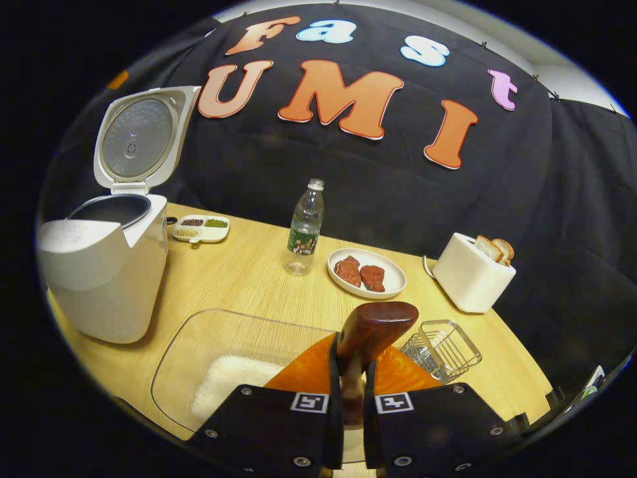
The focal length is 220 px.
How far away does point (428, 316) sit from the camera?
38.6 cm

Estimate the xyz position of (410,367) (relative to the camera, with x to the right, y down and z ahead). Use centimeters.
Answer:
(4.5, 7.7, 8.5)

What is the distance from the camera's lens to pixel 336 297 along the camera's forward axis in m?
0.415

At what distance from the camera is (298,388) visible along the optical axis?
0.074 metres

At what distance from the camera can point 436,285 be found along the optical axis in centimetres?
52.2

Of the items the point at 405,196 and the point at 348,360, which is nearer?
the point at 348,360

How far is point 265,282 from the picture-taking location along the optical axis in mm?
424

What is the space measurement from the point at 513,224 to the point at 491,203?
0.621 ft

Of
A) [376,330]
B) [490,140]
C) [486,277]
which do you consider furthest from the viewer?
[490,140]

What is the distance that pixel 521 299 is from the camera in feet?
1.788

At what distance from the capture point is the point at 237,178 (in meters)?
0.729

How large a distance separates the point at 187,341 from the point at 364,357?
0.662 ft

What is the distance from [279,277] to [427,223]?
1.918 ft

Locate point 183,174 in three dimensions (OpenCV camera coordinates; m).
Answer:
(-0.605, -0.315, 0.759)

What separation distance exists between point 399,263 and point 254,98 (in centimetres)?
82.4

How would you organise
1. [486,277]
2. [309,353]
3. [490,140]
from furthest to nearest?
[490,140] > [486,277] > [309,353]

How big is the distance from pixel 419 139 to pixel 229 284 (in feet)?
2.401

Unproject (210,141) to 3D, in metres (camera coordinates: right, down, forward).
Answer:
(-0.442, -0.430, 0.676)

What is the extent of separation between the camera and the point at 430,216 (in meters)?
0.704

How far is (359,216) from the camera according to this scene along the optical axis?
738 millimetres

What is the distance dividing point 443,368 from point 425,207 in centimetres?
65.4

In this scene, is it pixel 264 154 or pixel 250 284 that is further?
pixel 264 154
